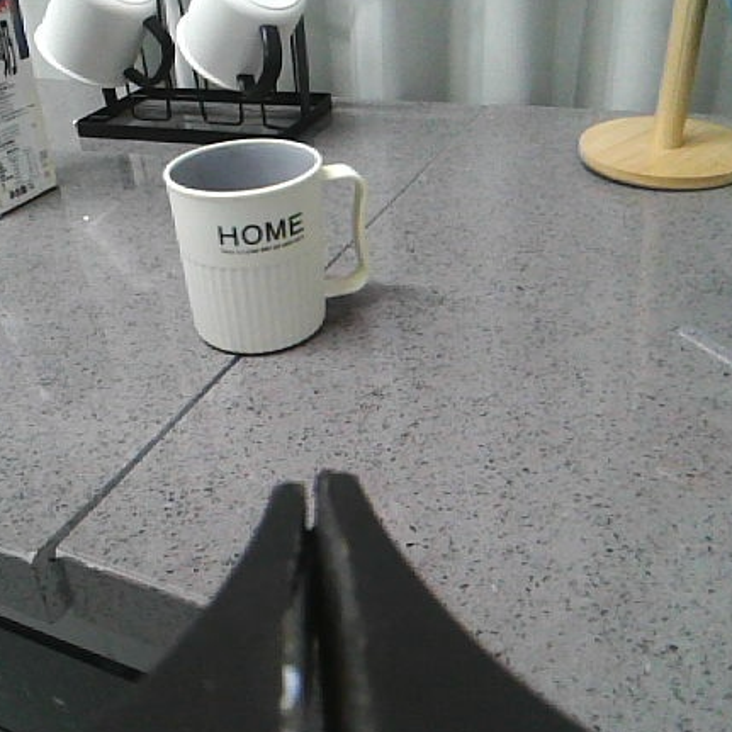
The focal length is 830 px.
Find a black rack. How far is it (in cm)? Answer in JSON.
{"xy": [165, 112], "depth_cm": 85.4}
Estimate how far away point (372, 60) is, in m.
0.858
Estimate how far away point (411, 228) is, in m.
0.584
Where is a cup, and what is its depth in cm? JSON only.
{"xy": [248, 202], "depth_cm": 40.4}
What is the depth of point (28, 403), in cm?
43.5
